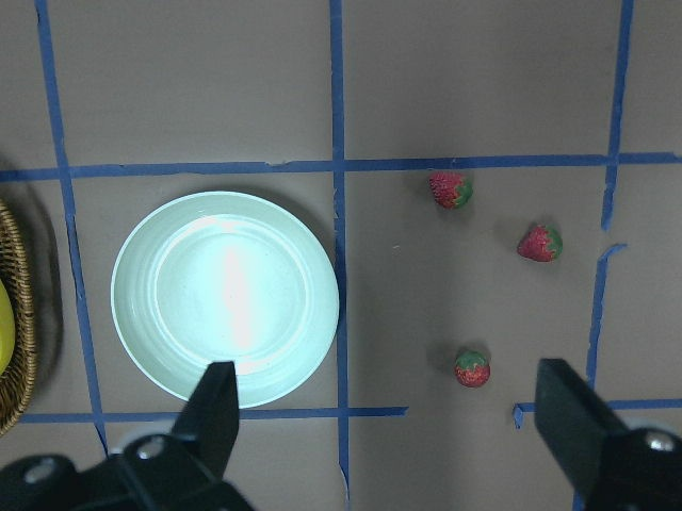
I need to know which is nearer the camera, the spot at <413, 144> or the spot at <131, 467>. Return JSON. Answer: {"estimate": "spot at <131, 467>"}
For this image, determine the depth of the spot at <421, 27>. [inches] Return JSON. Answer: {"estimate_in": 16.1}
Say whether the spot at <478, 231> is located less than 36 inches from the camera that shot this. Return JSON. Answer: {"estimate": true}
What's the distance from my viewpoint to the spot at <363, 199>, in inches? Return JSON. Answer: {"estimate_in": 17.3}
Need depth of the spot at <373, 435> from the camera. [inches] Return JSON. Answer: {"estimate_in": 19.2}
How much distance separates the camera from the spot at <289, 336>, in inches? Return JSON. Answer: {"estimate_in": 17.9}
